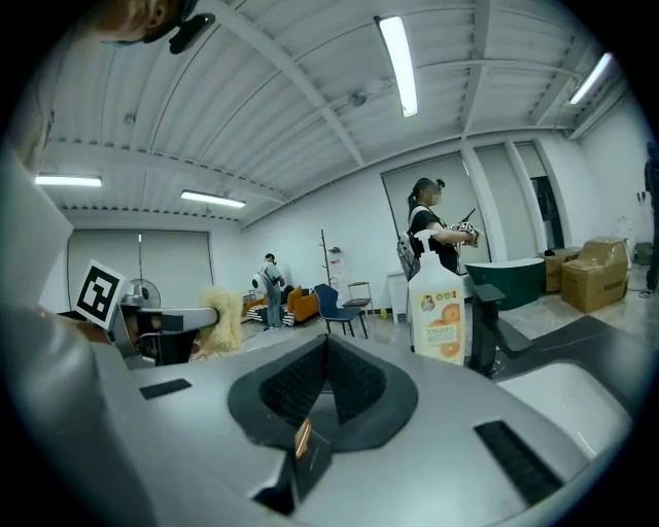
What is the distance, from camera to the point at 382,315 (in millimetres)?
2478

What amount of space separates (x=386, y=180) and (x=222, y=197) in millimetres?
3095

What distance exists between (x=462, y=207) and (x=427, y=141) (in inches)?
50.46

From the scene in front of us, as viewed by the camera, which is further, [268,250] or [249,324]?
[268,250]

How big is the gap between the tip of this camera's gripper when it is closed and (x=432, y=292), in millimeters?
230

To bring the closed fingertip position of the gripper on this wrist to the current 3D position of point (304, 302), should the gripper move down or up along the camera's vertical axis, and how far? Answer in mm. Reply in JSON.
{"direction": "down", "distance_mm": 766}

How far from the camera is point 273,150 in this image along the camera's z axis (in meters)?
2.077

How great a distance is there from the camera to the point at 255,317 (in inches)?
133.58

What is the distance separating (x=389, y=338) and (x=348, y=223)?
2.135 meters

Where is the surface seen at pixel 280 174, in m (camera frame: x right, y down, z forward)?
(-0.939, -1.706, 2.769)

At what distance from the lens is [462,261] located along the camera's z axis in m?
2.109

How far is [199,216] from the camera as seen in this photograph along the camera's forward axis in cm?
344.9

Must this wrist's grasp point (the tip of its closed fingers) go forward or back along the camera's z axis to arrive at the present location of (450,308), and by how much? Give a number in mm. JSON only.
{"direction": "forward", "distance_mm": 117}

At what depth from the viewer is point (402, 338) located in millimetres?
1667

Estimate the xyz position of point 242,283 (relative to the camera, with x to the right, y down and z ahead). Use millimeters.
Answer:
(-2530, 674, 4229)

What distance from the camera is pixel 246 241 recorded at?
4.456 meters

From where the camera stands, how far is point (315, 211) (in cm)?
334.5

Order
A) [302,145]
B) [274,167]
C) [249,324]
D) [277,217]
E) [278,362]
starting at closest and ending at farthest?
[278,362] → [302,145] → [274,167] → [249,324] → [277,217]

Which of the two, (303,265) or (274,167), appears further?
(303,265)

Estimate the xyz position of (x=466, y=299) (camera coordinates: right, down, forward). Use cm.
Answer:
(216.3, 59.7, 191.3)

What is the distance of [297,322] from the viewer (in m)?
2.978

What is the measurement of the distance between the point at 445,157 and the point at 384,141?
1175mm

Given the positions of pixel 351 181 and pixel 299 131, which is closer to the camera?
pixel 299 131

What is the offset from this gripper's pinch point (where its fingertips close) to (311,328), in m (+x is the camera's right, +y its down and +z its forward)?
(-0.289, 1.152, 2.500)

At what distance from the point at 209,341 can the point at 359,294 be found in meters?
2.523

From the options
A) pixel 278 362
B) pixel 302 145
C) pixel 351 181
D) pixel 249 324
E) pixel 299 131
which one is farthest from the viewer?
pixel 249 324

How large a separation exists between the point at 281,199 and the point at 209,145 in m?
1.996
